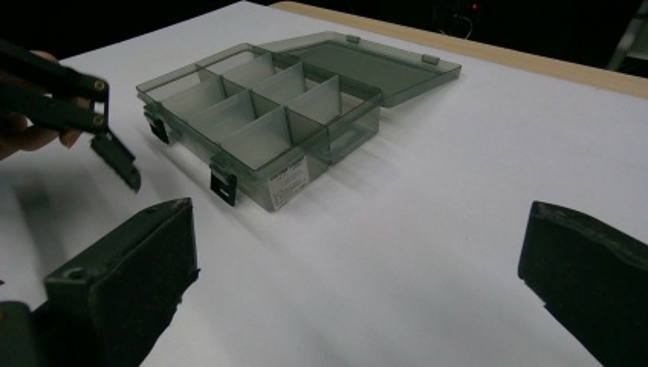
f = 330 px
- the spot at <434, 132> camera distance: 29.0 centimetres
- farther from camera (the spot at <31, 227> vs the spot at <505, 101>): the spot at <505, 101>
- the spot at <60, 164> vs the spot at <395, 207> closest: the spot at <395, 207>
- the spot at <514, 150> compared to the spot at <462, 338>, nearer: the spot at <462, 338>
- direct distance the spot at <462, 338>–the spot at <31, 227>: 31.0 centimetres
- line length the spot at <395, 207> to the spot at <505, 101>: 17.5 centimetres
